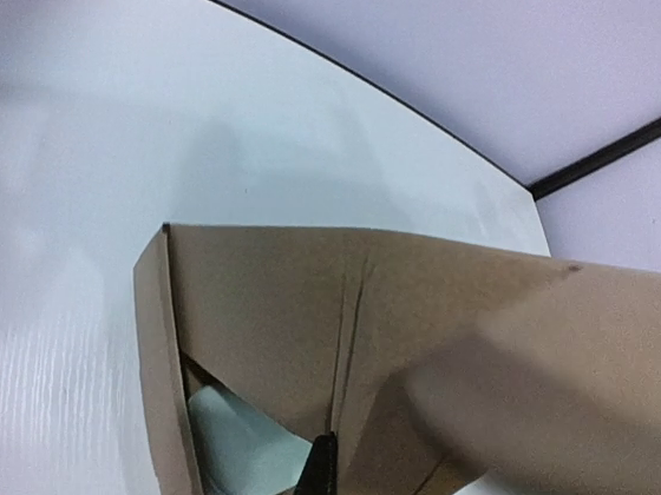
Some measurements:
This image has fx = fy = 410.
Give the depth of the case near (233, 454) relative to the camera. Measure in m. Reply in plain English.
The scene depth at the case near (233, 454) is 0.181 m.
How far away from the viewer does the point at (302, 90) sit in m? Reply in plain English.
Seen from the camera, the point at (302, 90) lies at a depth of 0.407 m.
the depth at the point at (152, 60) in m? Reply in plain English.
The image puts the point at (152, 60) at a depth of 0.293 m.
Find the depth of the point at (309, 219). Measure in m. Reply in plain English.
By my estimate, the point at (309, 219) is 0.343 m from the camera.
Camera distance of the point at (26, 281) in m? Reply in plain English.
The point at (26, 281) is at a depth of 0.182 m.
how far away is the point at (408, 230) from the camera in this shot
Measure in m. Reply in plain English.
The camera's distance to the point at (408, 230) comes out to 0.434 m.
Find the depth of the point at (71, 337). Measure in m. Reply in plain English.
The scene depth at the point at (71, 337) is 0.189 m.
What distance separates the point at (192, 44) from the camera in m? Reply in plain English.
In camera coordinates, the point at (192, 44) has a depth of 0.329 m.
